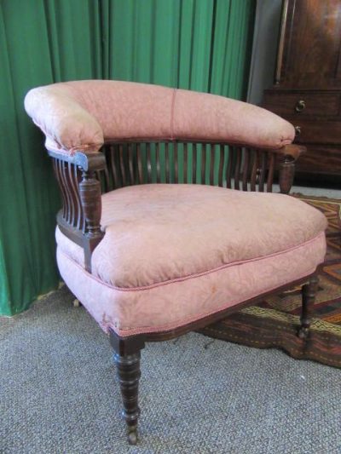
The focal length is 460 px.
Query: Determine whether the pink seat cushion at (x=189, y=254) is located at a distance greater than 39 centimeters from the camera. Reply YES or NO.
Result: YES
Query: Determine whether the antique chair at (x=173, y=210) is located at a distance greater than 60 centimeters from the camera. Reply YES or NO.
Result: YES
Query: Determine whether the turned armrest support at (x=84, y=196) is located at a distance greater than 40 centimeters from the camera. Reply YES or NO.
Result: YES
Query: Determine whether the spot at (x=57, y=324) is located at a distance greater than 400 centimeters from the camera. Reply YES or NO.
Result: NO
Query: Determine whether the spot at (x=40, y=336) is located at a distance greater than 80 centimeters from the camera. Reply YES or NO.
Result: YES
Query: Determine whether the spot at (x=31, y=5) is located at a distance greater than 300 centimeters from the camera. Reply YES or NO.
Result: NO
